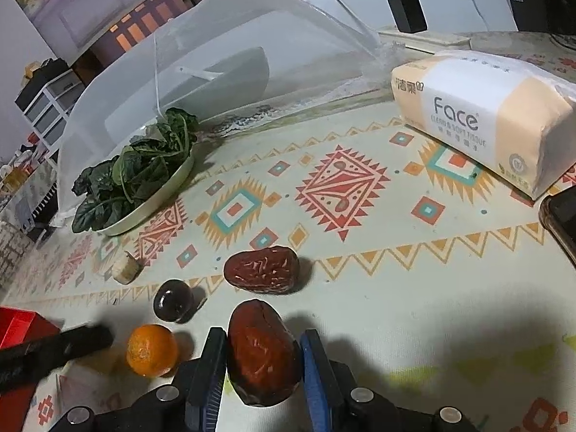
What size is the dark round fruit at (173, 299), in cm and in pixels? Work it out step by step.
Actual size ≈ 2.8 cm
Edge pixels: (173, 279), (173, 322)
Size in the image = 322 - 279 = 43 px
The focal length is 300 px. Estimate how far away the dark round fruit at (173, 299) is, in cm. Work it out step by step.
Depth = focal length × actual size / size in the image = 300 × 2.8 / 43 = 19.5 cm
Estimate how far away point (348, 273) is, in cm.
16.1
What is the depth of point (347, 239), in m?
0.176
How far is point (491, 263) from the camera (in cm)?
12.0
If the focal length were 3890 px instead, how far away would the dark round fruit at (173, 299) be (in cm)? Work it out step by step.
Depth = focal length × actual size / size in the image = 3890 × 2.8 / 43 = 253.3 cm
